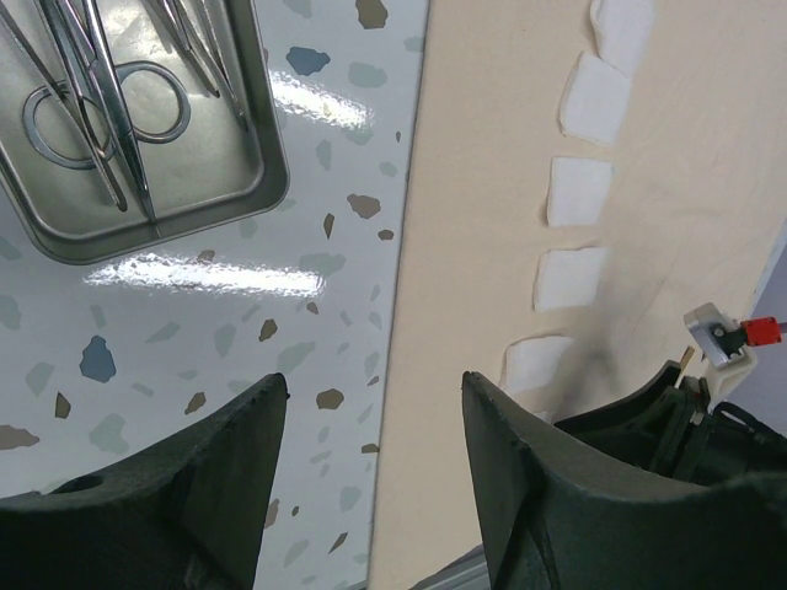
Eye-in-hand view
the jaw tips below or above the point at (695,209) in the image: Below
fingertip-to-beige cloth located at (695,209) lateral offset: 299 mm right
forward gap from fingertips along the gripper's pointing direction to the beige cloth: 294 mm
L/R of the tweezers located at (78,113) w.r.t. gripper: Left
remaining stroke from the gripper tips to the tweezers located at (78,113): 72 mm
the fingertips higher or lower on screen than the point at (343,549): Higher
